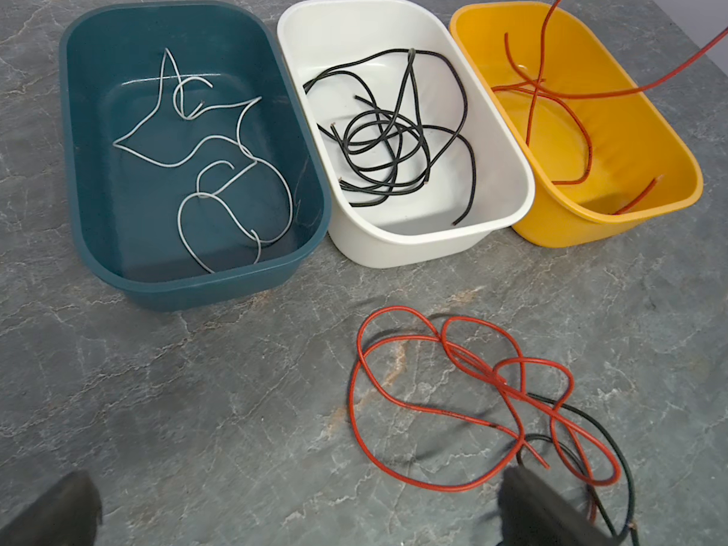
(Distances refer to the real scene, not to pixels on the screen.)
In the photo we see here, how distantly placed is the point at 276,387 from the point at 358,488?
0.261ft

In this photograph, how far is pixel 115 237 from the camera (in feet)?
0.901

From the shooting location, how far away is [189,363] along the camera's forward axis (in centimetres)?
26.5

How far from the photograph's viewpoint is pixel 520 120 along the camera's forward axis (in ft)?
1.546

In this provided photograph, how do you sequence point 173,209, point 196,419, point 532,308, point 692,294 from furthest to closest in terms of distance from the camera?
1. point 692,294
2. point 532,308
3. point 173,209
4. point 196,419

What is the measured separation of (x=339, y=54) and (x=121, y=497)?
0.403m

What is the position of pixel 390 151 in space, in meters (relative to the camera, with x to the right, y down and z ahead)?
(0.022, -0.108, 0.395)

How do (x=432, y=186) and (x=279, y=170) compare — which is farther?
(x=432, y=186)

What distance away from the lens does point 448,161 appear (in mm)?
398

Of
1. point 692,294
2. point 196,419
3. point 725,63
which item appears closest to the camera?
point 196,419

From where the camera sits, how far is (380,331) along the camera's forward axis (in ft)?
1.052

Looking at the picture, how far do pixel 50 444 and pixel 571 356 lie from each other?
38.3 centimetres

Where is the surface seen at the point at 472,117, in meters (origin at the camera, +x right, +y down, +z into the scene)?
(0.091, -0.129, 0.379)

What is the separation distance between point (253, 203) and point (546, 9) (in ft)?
1.215

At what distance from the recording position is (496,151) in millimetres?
362

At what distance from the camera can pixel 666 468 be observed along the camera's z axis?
34.7 centimetres

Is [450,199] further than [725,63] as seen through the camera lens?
No

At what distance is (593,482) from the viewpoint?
1.051ft

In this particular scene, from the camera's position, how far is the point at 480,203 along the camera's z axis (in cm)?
37.0

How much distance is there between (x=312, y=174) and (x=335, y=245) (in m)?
0.063

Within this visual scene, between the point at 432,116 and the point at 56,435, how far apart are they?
1.311 feet

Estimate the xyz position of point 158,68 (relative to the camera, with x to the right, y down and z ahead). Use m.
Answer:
(-0.188, -0.175, 0.341)

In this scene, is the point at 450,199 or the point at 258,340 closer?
the point at 258,340
